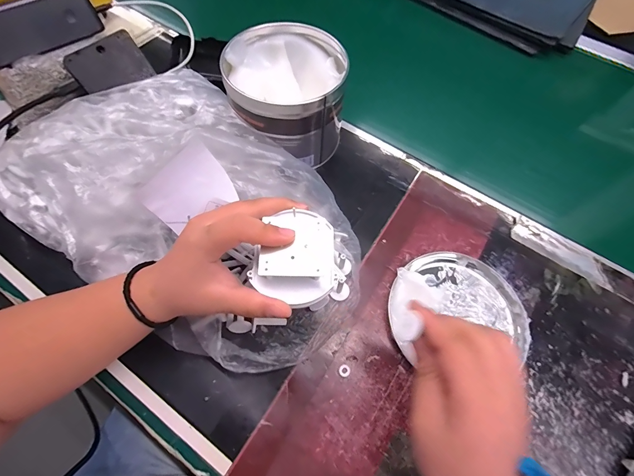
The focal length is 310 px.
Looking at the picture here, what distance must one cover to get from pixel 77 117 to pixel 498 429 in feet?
1.38

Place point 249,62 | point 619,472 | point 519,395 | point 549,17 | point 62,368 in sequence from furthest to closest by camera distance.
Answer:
point 549,17, point 249,62, point 619,472, point 62,368, point 519,395

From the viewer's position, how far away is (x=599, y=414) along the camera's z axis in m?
0.27

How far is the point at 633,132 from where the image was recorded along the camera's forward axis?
58.0 centimetres

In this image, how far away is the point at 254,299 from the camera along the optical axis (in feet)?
0.69

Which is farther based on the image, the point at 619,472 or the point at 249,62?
the point at 249,62

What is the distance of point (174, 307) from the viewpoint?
230 mm

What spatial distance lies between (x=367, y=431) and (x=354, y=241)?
16.7 cm

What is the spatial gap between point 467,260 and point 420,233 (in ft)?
0.18

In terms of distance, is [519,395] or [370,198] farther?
[370,198]

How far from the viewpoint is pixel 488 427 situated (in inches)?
6.37

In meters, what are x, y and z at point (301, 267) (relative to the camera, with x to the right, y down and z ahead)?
(-0.010, 0.019, 0.208)

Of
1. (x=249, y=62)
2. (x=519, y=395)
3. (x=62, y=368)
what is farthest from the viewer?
(x=249, y=62)

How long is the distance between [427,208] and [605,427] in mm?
250

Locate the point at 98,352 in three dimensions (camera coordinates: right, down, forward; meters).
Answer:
(-0.169, 0.088, 0.242)

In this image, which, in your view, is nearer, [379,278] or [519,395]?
[519,395]

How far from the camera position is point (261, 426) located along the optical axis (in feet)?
0.85

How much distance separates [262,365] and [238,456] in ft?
0.23

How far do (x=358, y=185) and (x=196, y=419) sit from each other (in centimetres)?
28.6

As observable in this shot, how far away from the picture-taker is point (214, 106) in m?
0.33

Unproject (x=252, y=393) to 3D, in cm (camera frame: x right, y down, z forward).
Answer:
(-5.6, 13.5, 27.1)

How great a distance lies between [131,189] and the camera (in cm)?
26.5

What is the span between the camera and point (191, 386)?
0.27 m
